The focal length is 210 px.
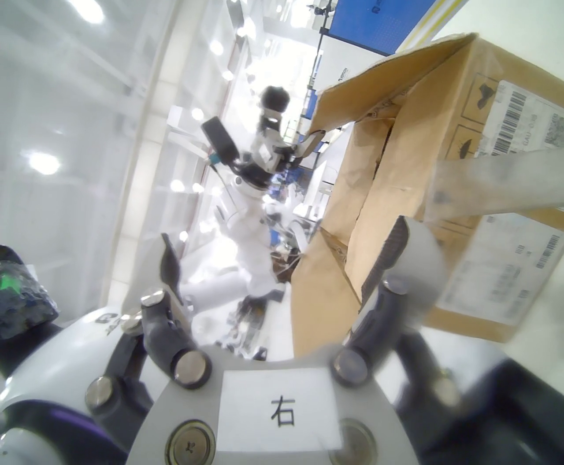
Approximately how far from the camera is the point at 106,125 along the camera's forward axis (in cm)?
387.4

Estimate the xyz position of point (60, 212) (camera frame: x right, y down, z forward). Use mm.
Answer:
(-3866, -258, 3612)

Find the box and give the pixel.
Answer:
(397, 175)

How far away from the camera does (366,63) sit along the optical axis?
117.86 inches

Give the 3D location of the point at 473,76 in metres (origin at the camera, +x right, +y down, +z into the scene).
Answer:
(0.141, -0.107, 0.137)

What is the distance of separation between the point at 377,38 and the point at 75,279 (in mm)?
6917

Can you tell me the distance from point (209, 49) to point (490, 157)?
21.920 feet

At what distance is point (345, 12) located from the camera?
232.1 centimetres

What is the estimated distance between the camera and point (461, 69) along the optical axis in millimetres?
141

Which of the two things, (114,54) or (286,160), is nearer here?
(286,160)

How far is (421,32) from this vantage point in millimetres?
2213

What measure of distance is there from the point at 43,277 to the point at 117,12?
4.822 meters

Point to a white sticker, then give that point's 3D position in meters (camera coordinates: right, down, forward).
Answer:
(283, 412), at (0.002, 0.046, 0.051)

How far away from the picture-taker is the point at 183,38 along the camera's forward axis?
4.142 metres

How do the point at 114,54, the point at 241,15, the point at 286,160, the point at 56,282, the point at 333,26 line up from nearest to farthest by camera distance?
the point at 286,160
the point at 333,26
the point at 114,54
the point at 56,282
the point at 241,15

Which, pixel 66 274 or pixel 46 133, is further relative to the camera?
pixel 66 274

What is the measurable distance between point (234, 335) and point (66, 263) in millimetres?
4045

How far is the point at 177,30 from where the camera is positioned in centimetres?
409.7

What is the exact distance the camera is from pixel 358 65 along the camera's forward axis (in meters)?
3.080
